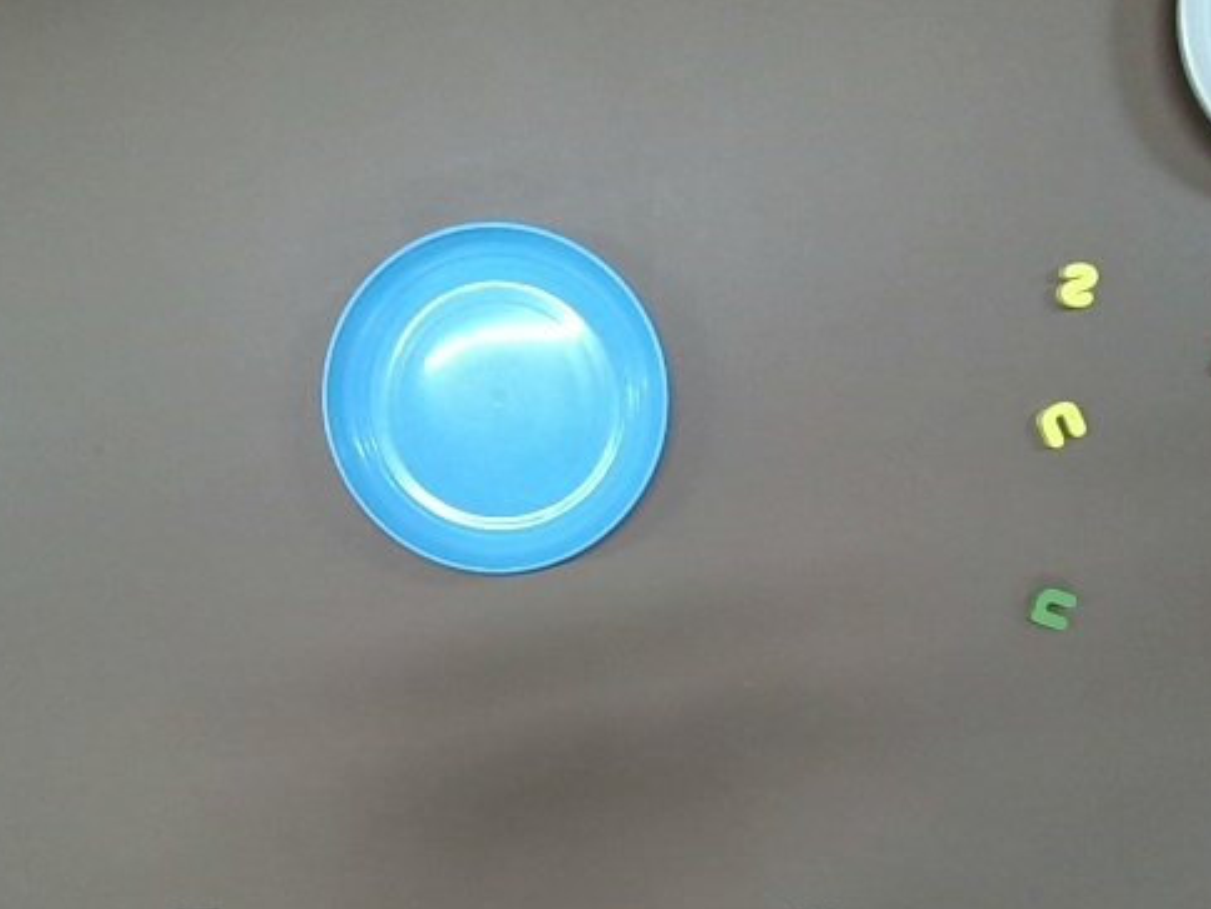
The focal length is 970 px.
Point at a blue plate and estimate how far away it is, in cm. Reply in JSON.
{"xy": [495, 395], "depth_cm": 56.8}
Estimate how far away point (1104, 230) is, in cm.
55.8
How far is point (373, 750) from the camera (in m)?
0.609
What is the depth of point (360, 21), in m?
0.539
